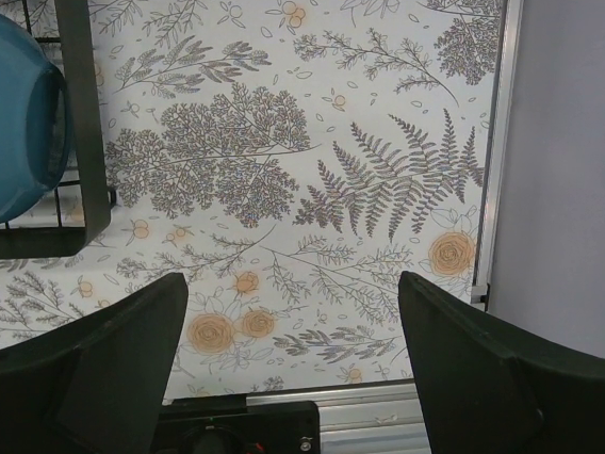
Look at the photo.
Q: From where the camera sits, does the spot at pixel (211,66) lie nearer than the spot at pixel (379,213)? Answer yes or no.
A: Yes.
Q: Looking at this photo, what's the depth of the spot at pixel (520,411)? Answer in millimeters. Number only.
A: 69
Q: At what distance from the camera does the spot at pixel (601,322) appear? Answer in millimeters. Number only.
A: 282
